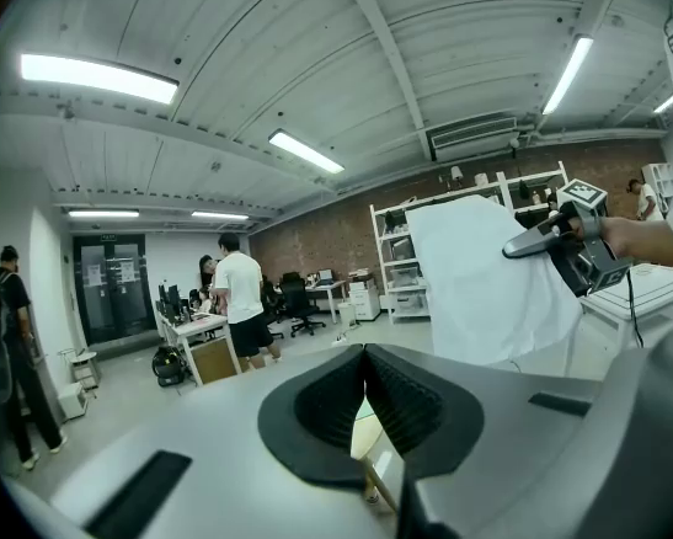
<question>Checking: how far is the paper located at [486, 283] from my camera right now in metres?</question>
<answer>0.22 m</answer>
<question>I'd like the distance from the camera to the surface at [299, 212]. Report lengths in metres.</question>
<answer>4.48 m</answer>
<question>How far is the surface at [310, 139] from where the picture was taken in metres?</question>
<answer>2.23 m</answer>
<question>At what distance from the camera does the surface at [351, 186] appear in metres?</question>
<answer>3.70 m</answer>
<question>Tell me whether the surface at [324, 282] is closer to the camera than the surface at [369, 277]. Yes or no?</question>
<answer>no</answer>
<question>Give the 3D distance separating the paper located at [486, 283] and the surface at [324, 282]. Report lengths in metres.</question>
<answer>3.82 m</answer>
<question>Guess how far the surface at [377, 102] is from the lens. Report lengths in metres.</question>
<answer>1.63 m</answer>
